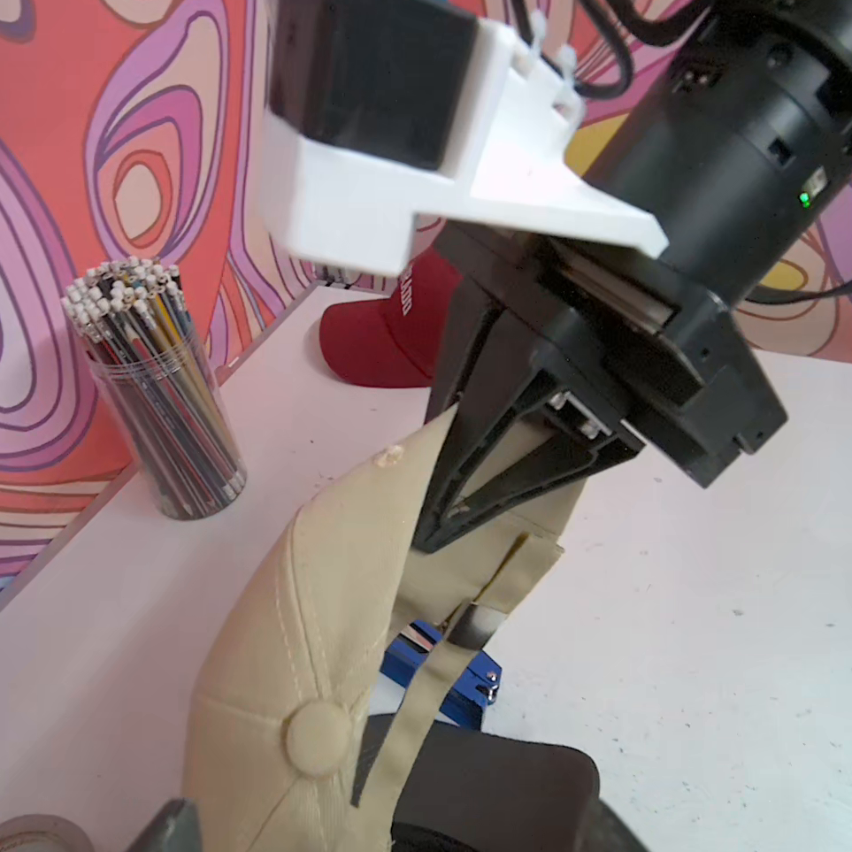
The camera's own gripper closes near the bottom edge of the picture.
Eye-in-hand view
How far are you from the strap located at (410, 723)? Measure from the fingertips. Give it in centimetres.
About 15.1 centimetres
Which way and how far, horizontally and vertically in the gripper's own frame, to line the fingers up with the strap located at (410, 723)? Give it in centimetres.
Right: 1.3 centimetres and down: 9.8 centimetres
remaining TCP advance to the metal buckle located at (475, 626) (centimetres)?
About 12.7 centimetres
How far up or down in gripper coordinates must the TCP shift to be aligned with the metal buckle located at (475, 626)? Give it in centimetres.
Down: 6.2 centimetres
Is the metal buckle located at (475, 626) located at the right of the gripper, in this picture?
Yes
